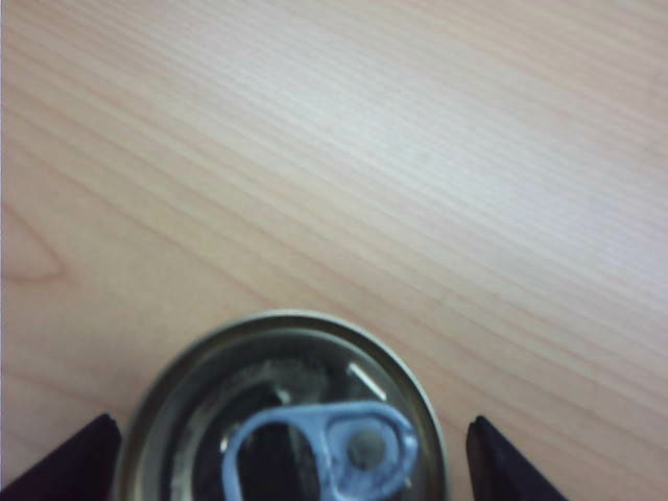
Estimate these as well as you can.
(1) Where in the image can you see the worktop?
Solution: <344, 158>
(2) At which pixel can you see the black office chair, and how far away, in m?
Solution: Not found.
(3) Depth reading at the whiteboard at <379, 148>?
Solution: Not in this picture.
